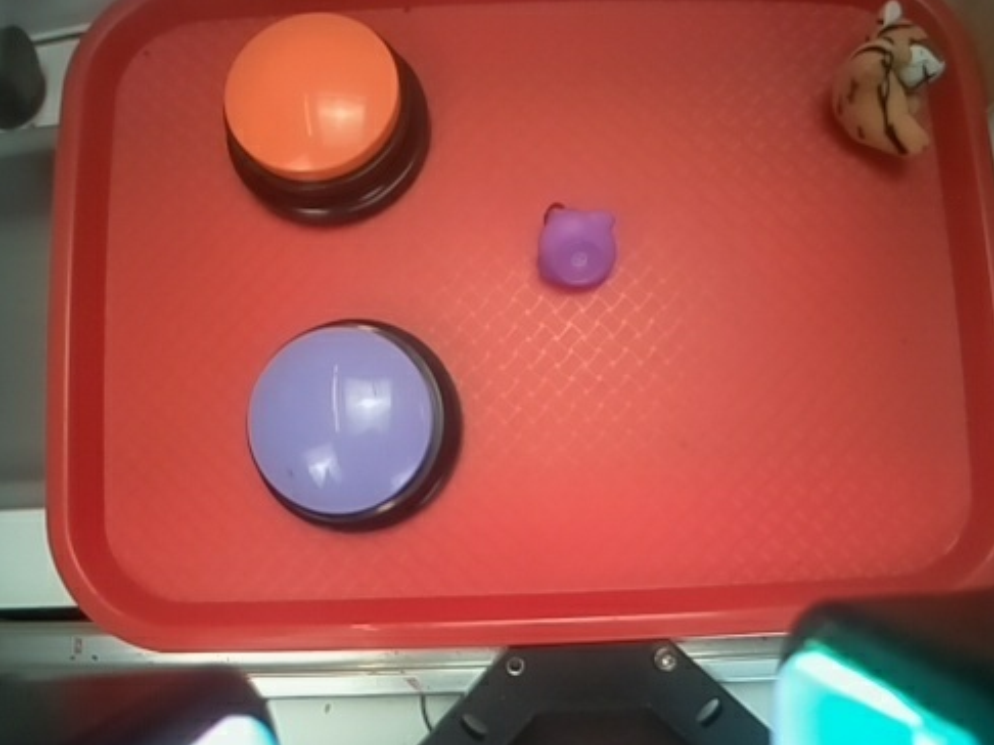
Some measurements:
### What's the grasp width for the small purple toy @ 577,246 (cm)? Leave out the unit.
3.1

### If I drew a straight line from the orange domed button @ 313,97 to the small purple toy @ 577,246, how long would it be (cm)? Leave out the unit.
11.8

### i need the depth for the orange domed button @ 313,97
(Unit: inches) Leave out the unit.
10.1

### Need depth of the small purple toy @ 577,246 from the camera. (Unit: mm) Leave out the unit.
265

